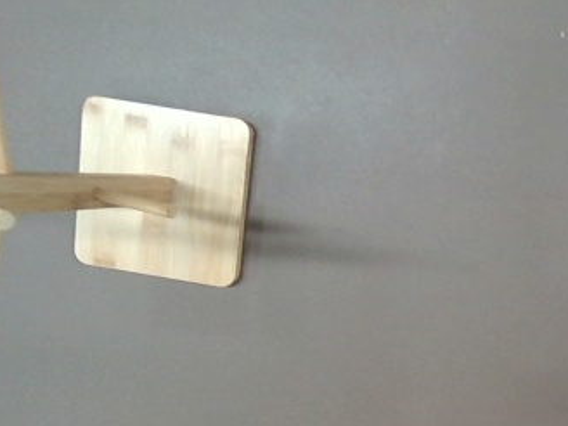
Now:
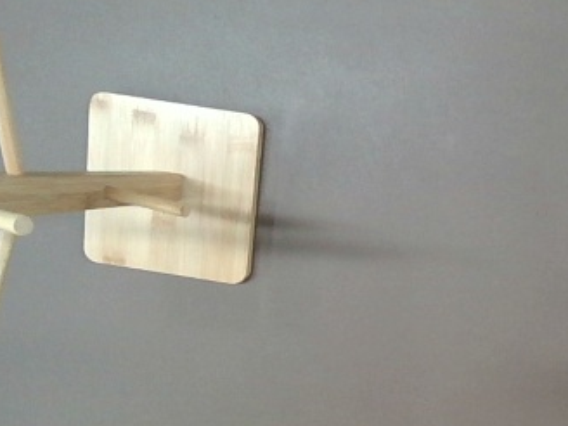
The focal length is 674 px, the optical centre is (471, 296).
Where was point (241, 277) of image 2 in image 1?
[230, 281]
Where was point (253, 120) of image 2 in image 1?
[244, 125]
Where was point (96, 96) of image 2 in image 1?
[89, 100]
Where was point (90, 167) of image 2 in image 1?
[82, 169]
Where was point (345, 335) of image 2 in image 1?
[333, 339]
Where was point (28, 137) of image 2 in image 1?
[21, 140]
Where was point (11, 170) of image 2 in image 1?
out of view
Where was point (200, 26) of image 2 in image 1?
[192, 33]
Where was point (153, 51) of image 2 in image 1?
[146, 56]
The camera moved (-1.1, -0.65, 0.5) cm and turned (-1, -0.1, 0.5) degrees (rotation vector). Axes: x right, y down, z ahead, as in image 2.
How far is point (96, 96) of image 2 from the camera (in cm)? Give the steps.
Same point in image 1: (89, 100)
Lens distortion: small
Corrected for the turn = (89, 100) rotated by (1, 0.1, -0.5) degrees = (87, 91)
Disparity in x = 87 - 96 = -9 px, too small to triangulate
Depth by eye ≈ 61.3 cm
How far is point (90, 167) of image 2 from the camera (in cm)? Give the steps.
Same point in image 1: (82, 169)
Lens distortion: small
Corrected for the turn = (82, 169) rotated by (1, 0.1, -0.5) degrees = (81, 160)
Disparity in x = 81 - 90 = -9 px, too small to triangulate
Depth by eye ≈ 62.4 cm
